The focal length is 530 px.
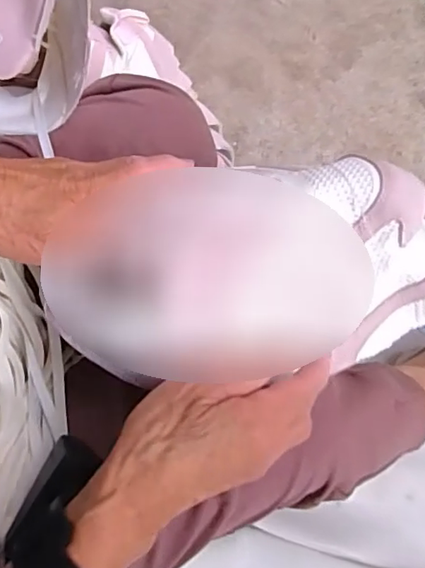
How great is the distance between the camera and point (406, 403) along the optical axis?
521 millimetres

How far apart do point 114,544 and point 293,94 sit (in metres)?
0.742

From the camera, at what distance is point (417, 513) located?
0.756 metres

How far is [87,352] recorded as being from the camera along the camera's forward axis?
0.334 m

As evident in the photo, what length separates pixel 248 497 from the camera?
0.377 m

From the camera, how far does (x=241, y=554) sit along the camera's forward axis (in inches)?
27.27

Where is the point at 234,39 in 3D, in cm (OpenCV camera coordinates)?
(3.0, -39.9, 83.3)

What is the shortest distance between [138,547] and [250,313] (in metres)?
0.142

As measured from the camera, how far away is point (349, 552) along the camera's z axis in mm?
730

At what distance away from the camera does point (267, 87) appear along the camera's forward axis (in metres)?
0.840

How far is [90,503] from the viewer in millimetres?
274

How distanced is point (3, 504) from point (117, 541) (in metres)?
0.114

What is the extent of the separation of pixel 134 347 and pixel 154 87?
0.705 ft

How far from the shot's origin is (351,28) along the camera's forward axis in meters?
0.870

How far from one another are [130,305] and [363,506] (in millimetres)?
532

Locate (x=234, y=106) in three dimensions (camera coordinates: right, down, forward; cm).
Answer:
(2.9, -28.7, 83.2)

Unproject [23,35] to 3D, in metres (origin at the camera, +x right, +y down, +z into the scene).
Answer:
(-0.142, -0.186, 0.360)
